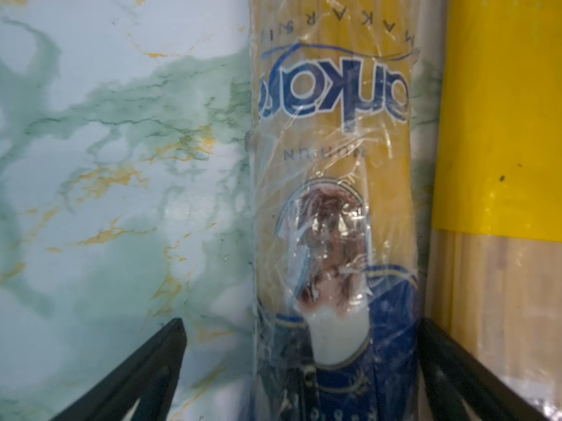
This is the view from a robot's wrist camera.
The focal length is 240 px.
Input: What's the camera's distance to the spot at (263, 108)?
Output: It's 8.7 cm away.
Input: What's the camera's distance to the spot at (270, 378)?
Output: It's 8.4 cm away.
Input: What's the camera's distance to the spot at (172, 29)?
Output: It's 10.7 cm away.
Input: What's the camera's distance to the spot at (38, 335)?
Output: It's 10.9 cm away.
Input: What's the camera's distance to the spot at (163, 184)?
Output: It's 10.9 cm away.
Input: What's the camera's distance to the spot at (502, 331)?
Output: It's 8.5 cm away.
